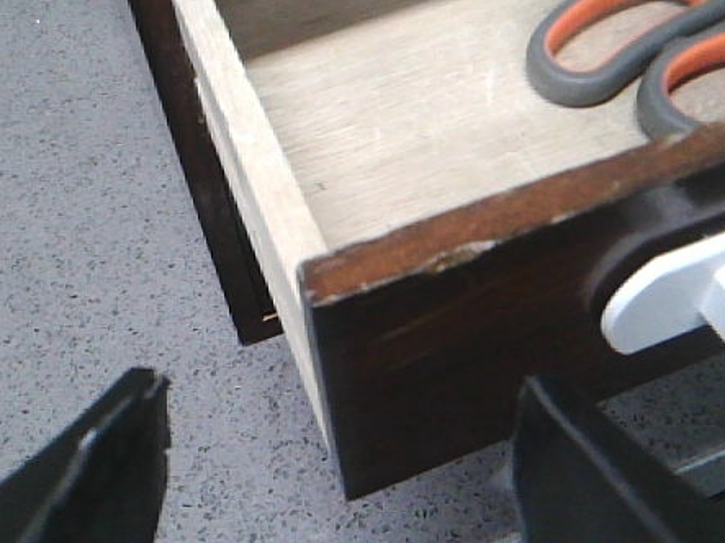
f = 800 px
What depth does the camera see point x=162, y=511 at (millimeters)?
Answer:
305 mm
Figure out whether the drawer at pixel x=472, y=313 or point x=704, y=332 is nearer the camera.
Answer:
the drawer at pixel x=472, y=313
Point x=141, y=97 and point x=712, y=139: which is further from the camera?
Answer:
point x=141, y=97
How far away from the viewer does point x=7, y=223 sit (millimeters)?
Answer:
405 mm
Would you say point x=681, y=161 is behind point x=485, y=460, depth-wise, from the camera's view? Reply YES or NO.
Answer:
NO
